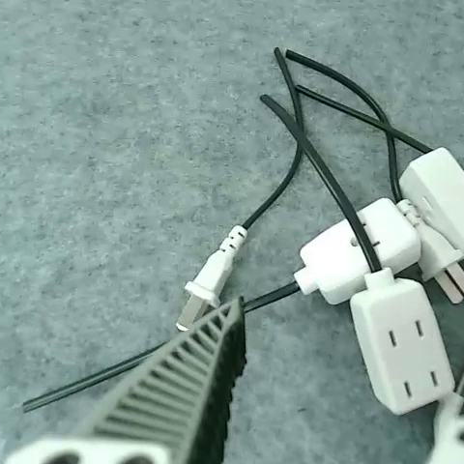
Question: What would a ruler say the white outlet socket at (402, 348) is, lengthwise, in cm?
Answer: I'd say 4.4 centimetres.

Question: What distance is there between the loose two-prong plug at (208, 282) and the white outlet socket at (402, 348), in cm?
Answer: The distance is about 8.1 centimetres.

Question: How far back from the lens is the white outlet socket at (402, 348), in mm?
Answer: It's roughly 158 millimetres from the lens.

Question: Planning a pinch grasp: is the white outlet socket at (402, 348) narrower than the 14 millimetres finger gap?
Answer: Nope.

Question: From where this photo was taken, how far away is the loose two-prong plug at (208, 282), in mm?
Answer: About 180 millimetres.

